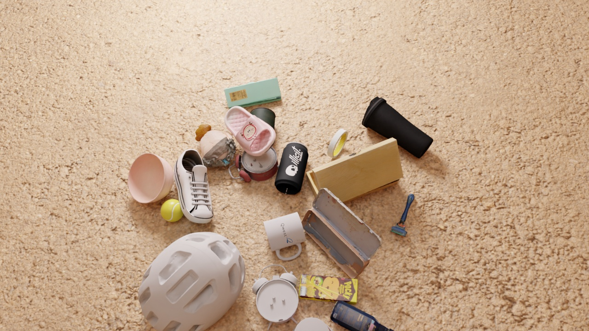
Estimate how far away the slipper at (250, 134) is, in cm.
127.7
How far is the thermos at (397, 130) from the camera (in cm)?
131.0
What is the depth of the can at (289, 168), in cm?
126.2
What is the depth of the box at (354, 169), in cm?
121.4
